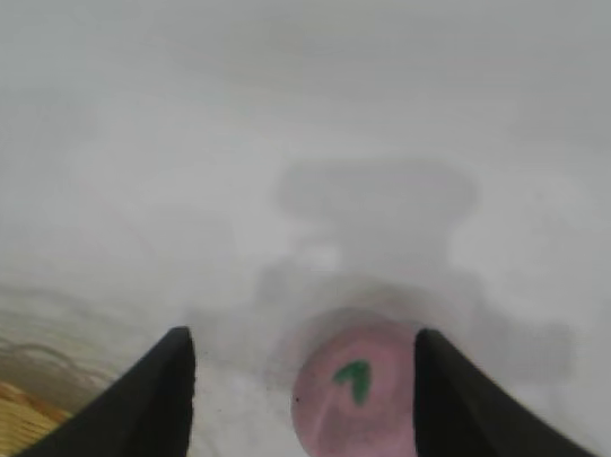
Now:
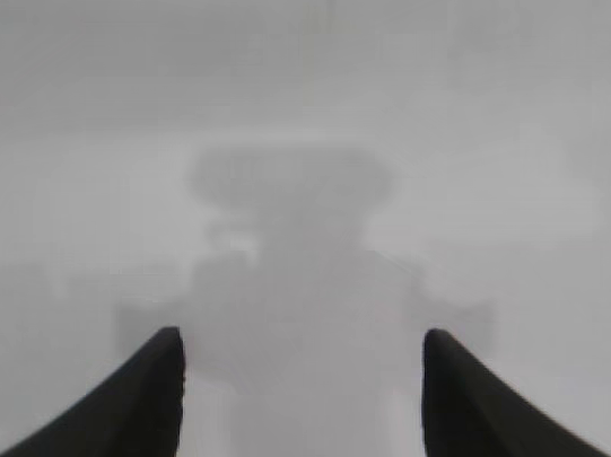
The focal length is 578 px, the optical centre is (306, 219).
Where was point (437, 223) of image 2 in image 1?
out of view
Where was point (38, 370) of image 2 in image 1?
out of view
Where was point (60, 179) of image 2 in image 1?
out of view
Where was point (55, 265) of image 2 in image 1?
out of view
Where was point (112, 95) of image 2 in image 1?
out of view
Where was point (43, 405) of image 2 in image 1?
out of view
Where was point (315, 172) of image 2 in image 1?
out of view
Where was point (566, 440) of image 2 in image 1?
on the gripper
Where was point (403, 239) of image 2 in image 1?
out of view
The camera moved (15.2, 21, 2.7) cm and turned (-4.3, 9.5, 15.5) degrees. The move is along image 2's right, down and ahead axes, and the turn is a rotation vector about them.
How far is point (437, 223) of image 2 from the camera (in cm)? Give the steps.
Same point in image 1: out of view, so can't triangulate
Depth ≈ 23.2 cm
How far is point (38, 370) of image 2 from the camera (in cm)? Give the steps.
Same point in image 1: out of view, so can't triangulate
Depth ≈ 22.9 cm
